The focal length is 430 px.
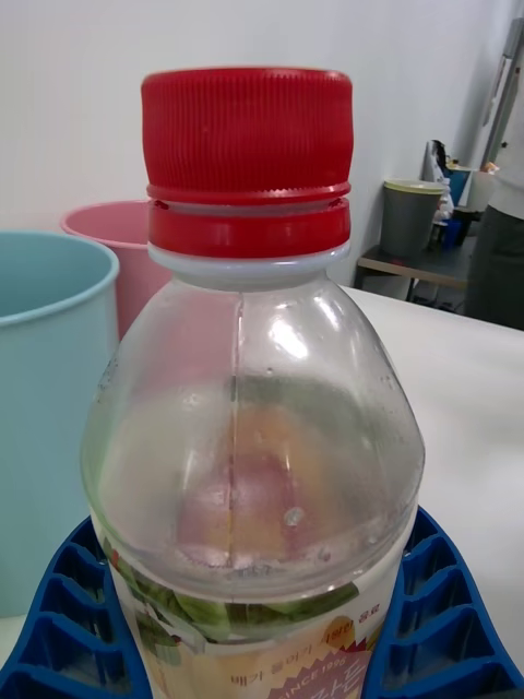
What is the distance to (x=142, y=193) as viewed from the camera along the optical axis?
514mm

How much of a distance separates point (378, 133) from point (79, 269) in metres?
1.229

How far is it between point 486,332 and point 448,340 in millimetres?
88

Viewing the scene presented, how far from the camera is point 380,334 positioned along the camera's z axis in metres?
0.712

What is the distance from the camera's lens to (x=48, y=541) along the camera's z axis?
269 millimetres

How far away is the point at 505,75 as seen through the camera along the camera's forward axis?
4800mm

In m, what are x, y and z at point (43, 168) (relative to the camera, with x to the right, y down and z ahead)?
(-0.202, -0.170, 0.397)

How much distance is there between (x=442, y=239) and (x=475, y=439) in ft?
4.439

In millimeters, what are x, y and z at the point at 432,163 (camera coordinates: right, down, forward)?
(832, -907, 2057)

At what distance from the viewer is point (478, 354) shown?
2.187 feet

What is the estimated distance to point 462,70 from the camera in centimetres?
222.7

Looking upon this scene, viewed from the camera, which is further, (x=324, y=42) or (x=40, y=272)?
(x=324, y=42)

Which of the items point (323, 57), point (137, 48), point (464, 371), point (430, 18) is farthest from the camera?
point (430, 18)

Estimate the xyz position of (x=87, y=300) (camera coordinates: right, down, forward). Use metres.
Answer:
(-0.091, -0.027, 0.225)

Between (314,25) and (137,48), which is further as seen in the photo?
(314,25)

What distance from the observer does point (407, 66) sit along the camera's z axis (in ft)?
4.385

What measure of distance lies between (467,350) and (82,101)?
0.618m

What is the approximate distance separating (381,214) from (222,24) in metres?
1.153

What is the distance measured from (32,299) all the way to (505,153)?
40.39 inches

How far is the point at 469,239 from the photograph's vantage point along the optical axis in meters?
1.829

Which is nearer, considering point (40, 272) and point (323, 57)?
point (40, 272)

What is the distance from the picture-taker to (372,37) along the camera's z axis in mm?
1015

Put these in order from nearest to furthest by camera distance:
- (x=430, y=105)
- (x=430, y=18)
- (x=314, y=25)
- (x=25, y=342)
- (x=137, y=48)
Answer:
(x=25, y=342)
(x=137, y=48)
(x=314, y=25)
(x=430, y=18)
(x=430, y=105)
